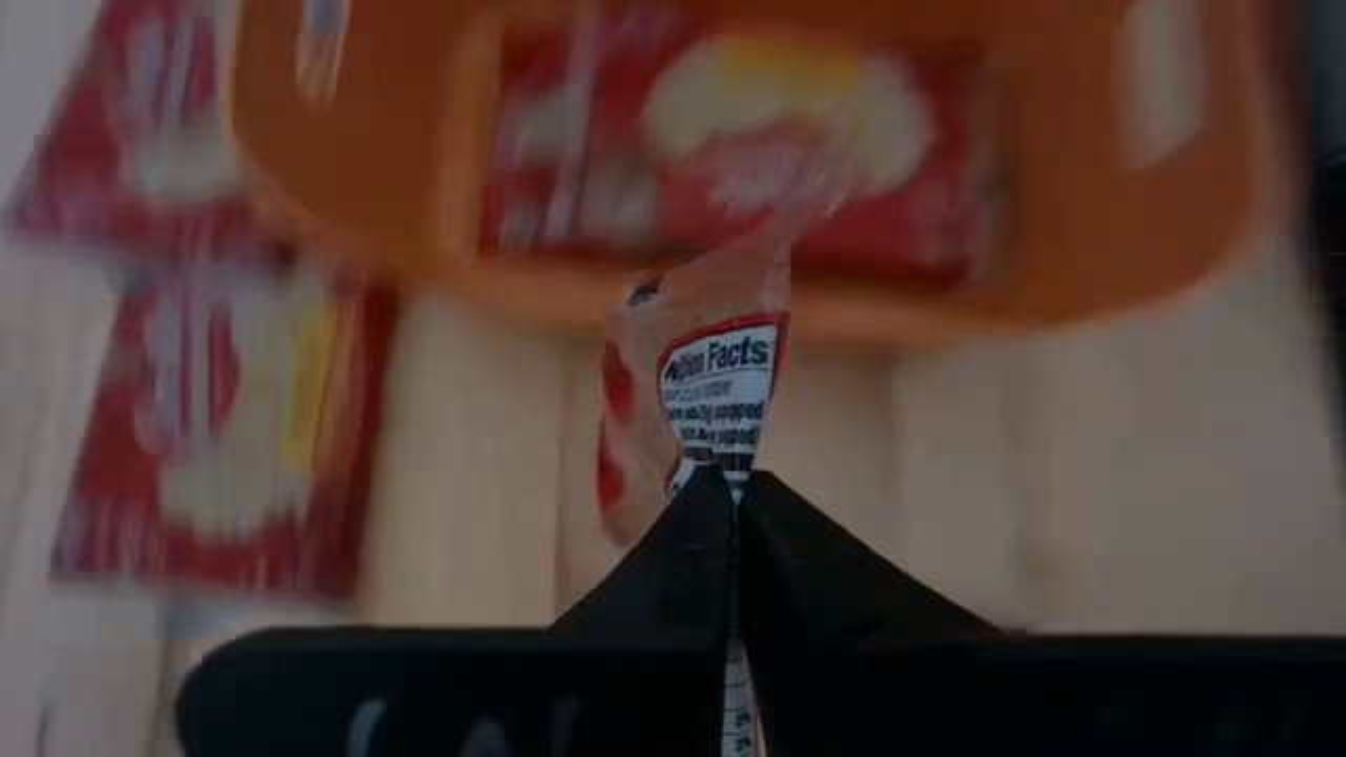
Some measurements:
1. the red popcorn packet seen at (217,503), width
0.105 m
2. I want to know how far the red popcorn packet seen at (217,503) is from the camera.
0.260 m
